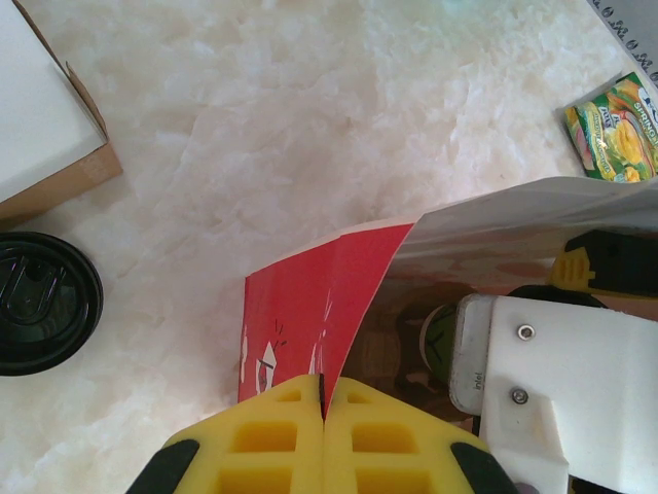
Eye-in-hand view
Going by the picture, should the round black lid be shifted right or left to make it less off-centre?
Answer:
right
Measuring the gap starting at the gripper and ending at the round black lid, which direction would the ruler point, from the camera's view, right or left?
Answer:
left
To hold on to the part of the white-topped cardboard box located at (36, 122) with a single half-width crop, which side should I cut away, right or left?
Answer:
right
